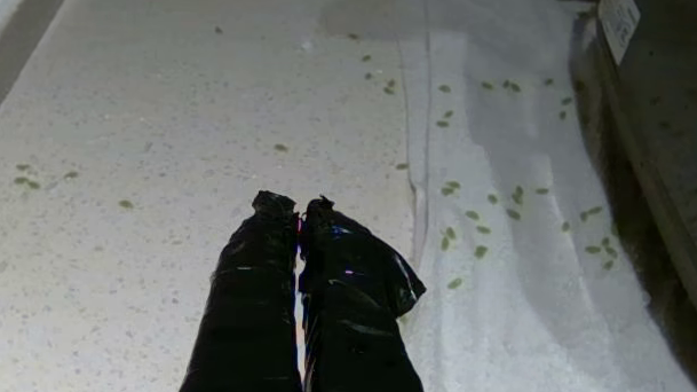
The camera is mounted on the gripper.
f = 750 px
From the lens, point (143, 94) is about 50.7 cm away.
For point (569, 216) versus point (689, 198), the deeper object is point (569, 216).
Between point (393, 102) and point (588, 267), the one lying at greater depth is point (393, 102).
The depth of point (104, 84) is 50.9 cm.
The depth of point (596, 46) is 49.7 cm.
